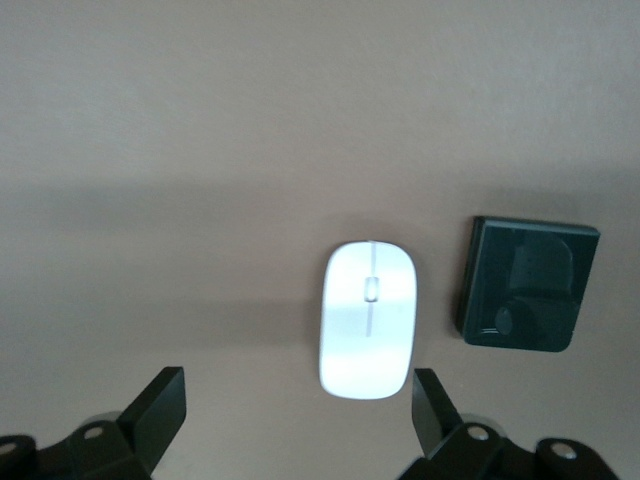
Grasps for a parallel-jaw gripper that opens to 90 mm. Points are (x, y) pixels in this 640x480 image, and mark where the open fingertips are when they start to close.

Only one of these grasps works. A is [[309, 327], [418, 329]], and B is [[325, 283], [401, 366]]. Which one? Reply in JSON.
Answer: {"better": "A", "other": "too_narrow"}

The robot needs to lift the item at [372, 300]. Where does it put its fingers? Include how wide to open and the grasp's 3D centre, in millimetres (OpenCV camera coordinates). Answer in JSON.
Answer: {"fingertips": [[305, 314], [424, 322]], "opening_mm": 80, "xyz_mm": [28, 50, 259]}

